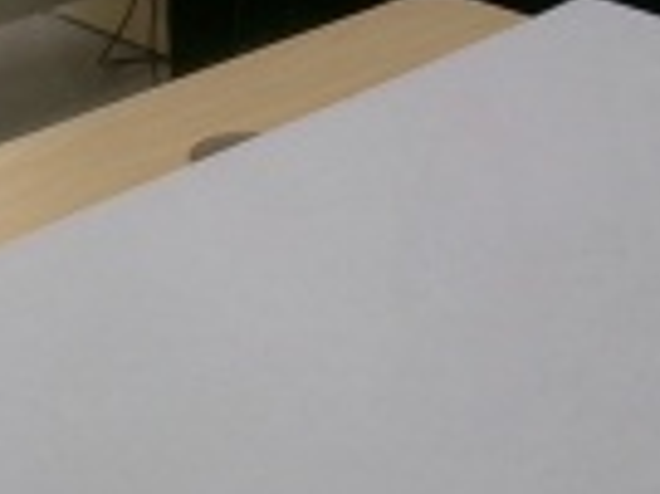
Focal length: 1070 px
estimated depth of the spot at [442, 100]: 50 centimeters.
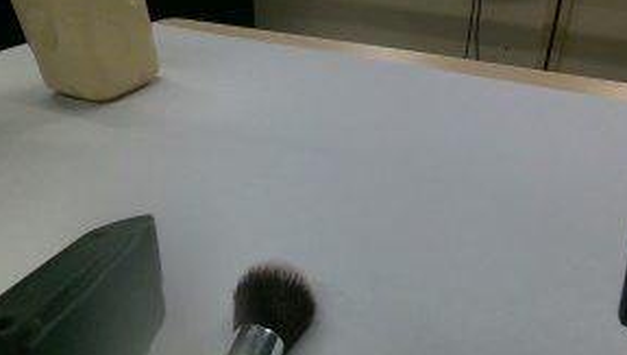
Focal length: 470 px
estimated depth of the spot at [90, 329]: 7 centimeters.
